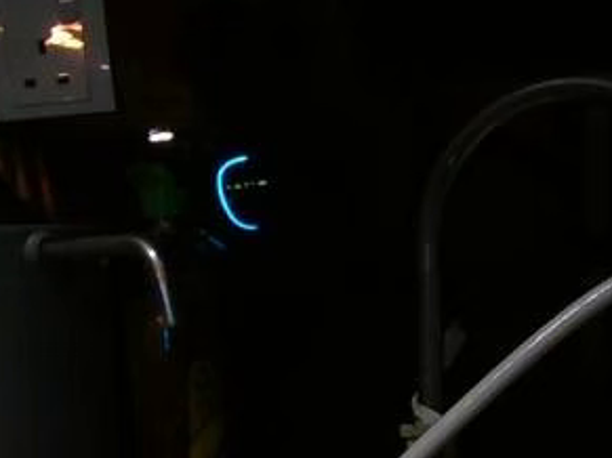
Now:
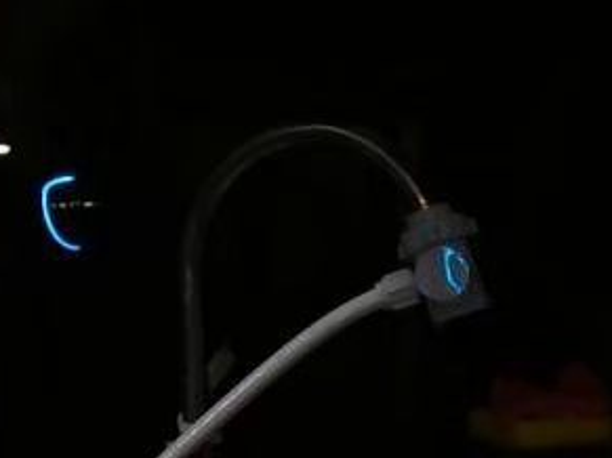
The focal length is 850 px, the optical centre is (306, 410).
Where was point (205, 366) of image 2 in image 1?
[441, 343]
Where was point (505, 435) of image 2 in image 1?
out of view
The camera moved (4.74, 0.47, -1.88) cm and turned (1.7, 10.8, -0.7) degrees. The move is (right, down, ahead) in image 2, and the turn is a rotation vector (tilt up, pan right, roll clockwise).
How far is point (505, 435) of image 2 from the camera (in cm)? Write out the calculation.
Match in image 1: out of view, so can't triangulate
Depth ~ 52.9 cm
